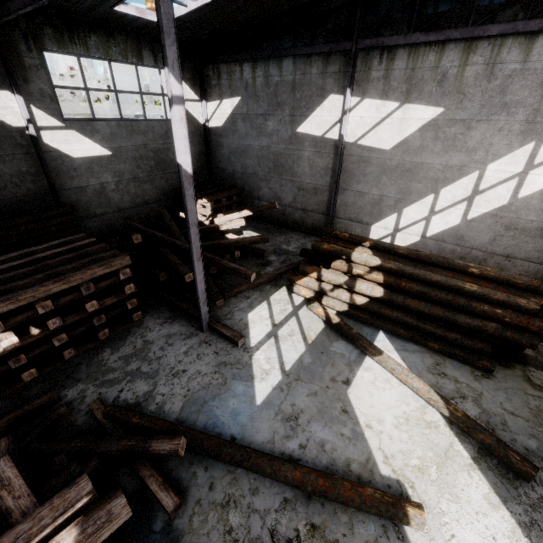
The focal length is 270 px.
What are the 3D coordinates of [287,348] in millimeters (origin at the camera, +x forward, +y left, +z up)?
(7000, -405, -1980)

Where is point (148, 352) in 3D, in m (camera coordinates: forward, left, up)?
(6.77, 3.08, -2.02)

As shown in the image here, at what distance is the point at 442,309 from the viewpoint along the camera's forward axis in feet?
22.1

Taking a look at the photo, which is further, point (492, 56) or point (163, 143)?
point (163, 143)

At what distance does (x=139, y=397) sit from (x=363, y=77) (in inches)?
472

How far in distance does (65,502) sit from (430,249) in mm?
11869

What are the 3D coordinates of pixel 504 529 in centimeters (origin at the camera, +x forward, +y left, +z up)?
(400, -343, -381)

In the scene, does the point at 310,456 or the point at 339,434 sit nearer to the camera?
the point at 310,456

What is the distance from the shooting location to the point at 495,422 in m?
5.41

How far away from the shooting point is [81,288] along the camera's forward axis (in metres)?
6.03

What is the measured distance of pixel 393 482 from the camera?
14.7 ft

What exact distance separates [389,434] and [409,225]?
8.10 metres

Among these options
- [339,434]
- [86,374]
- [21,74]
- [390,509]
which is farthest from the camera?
[21,74]

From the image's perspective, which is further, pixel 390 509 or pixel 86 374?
pixel 86 374

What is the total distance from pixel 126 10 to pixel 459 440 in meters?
15.1

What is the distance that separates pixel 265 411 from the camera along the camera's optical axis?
217 inches

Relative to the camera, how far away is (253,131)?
13.2 metres

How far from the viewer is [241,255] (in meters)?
11.4

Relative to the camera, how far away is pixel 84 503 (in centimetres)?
277

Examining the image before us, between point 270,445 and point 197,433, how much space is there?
1.33 m

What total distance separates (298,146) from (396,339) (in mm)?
9104

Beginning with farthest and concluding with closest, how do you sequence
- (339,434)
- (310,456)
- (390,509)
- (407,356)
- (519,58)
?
(519,58), (407,356), (339,434), (310,456), (390,509)

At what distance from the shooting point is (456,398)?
586 cm
